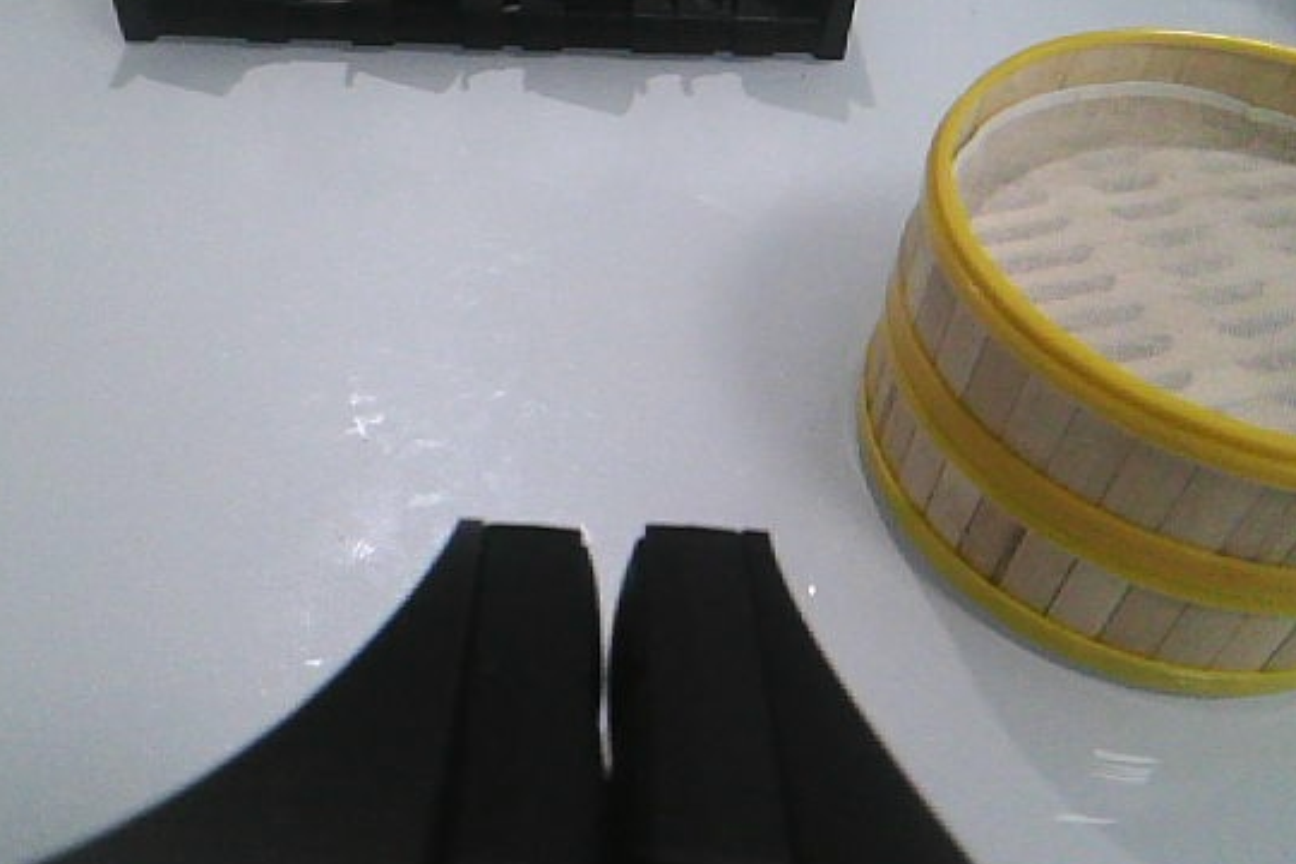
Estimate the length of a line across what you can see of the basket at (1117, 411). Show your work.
True size ≈ 23.5 cm
Opposite edges: (1117, 32), (1117, 677)
Size in pixels = 677 − 32 = 645 px
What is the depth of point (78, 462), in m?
0.46
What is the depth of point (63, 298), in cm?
51.8
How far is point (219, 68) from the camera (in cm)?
63.6
